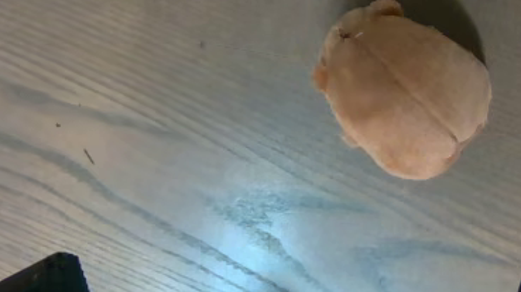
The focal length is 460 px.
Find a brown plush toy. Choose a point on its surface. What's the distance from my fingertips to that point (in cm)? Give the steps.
Where the fingertips would meet: at (289, 279), depth ≈ 9.5 cm
Brown plush toy: at (401, 82), depth ≈ 24.9 cm
Ahead = object depth − fingertip depth = 24.9 − 9.5 = 15.4 cm
Right of the fingertips ≈ 5.9 cm
Down from the fingertips ≈ -5.3 cm
Distance = √(ahead² + right² + down²) = √(15.4² + 5.9² + (-5.3)²) = 17.3 cm
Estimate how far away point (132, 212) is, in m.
0.350
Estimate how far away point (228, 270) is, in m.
0.343
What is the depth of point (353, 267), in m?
0.333
